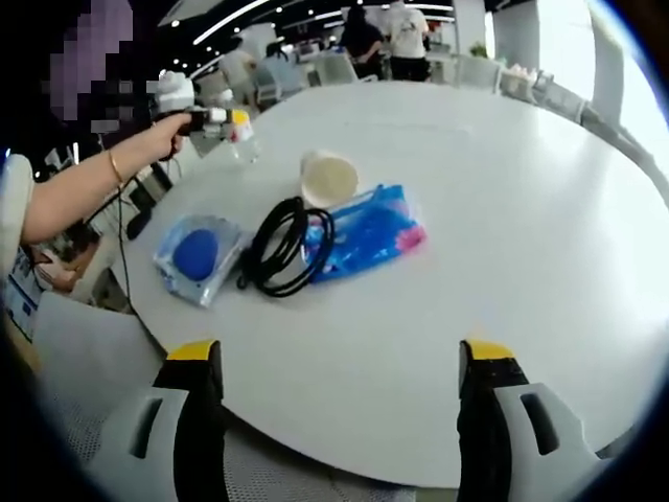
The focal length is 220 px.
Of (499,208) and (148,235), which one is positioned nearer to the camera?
(499,208)

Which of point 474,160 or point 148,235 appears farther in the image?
point 148,235

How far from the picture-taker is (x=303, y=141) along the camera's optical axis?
447 mm

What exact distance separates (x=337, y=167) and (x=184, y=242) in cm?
25.7

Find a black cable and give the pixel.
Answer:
[284,249]

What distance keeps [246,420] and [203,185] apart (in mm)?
477

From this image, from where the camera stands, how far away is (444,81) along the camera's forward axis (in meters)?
1.878

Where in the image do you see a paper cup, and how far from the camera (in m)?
(328, 178), 0.262 m

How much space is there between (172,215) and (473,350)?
1.747 feet

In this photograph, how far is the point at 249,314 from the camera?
20.7 centimetres

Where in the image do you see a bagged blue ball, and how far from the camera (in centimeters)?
(197, 256), 26.1 centimeters

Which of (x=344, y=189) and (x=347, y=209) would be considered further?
(x=344, y=189)

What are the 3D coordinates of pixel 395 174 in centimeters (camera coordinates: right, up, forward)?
(8.4, 10.7, 30.9)

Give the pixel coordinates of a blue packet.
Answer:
[367,232]

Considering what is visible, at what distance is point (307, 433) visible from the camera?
0.128 metres

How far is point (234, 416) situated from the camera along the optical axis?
139 mm

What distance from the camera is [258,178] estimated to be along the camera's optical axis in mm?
379

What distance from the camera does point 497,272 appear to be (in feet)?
0.599

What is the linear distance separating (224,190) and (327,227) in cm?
27.9

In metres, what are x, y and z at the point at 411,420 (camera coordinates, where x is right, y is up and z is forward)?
(0.054, -0.132, 0.122)

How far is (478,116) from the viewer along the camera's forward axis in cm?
43.7

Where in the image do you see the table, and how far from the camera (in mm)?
[503,209], 230 mm
